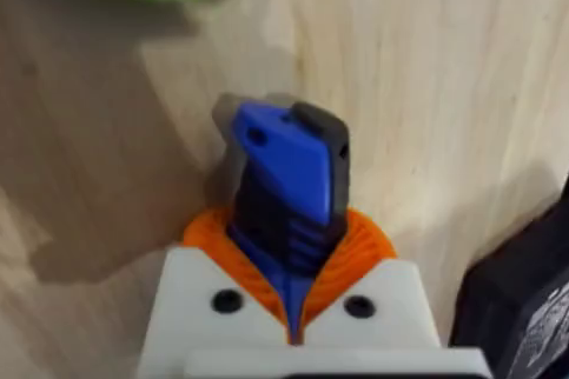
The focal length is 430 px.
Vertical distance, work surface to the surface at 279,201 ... 5.4 cm.
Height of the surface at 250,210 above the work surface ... 4.4 cm.
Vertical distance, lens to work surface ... 14.0 cm.
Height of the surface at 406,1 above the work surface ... 0.0 cm.
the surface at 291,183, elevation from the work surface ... 5.5 cm.
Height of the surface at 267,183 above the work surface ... 4.8 cm.
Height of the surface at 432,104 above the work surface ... 0.0 cm.
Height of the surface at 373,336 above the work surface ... 10.3 cm.
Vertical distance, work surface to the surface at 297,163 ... 5.5 cm.
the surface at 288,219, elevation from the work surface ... 5.7 cm.
